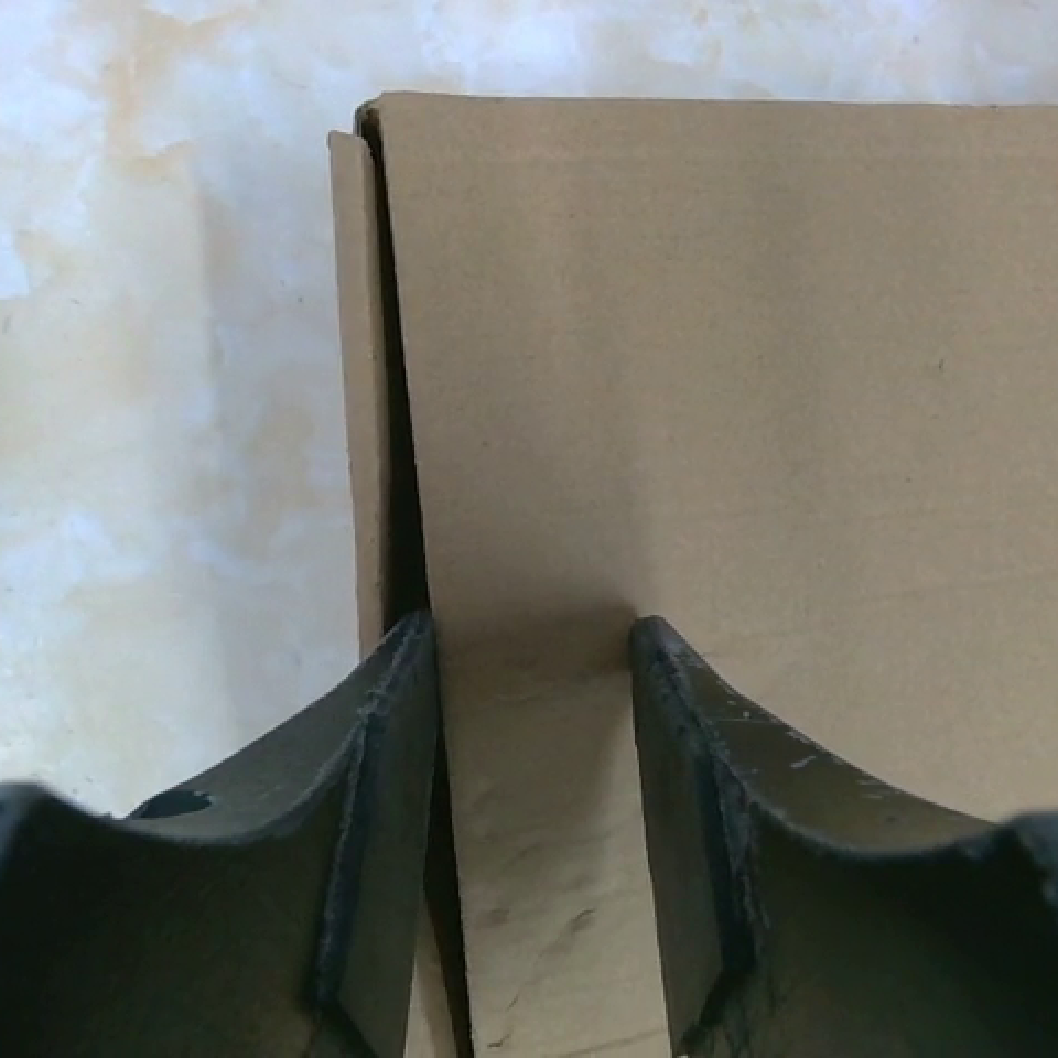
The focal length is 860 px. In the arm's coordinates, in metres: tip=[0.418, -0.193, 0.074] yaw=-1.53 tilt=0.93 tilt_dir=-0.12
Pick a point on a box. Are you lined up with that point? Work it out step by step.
Box: pixel (856, 391)
Where the gripper would land if lowered vertically: (546, 640)
Error right in the picture ≈ 0.062 m
Error up in the picture ≈ 0.047 m
Picture right, in the arm's axes = (cos(yaw), sin(yaw)) = (cos(-1.53), sin(-1.53)) = (0.041, -0.999)
Picture up, in the arm's axes = (-sin(yaw), cos(yaw)) = (0.999, 0.041)
Move = error right × picture right + error up × picture up = 0.062 × (0.041, -0.999) + 0.047 × (0.999, 0.041) = (0.049, -0.060) m
New position = tip + move = (0.418, -0.193) + (0.049, -0.060) = (0.467, -0.253) m
Distance to move = √(0.049² + (-0.060)²) = 0.077 m
Lined up (within 0.02 m)? 0.077 ≥ 0.02, so no
